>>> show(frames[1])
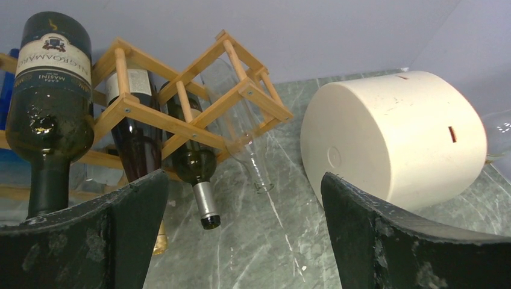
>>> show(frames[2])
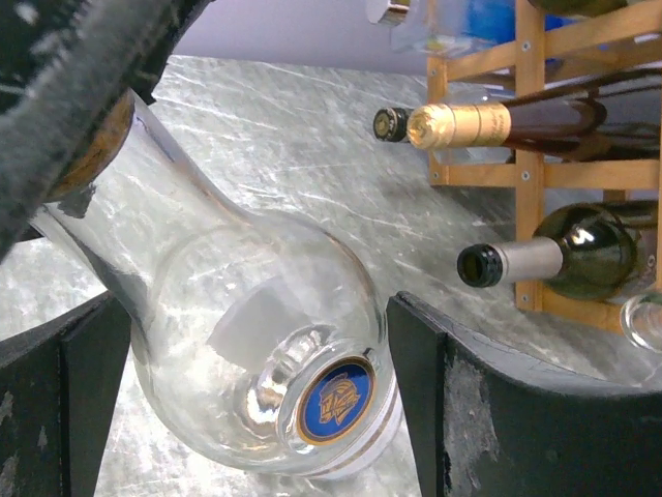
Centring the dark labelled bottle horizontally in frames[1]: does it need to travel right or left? Right.
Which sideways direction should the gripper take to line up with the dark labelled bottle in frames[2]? Right.
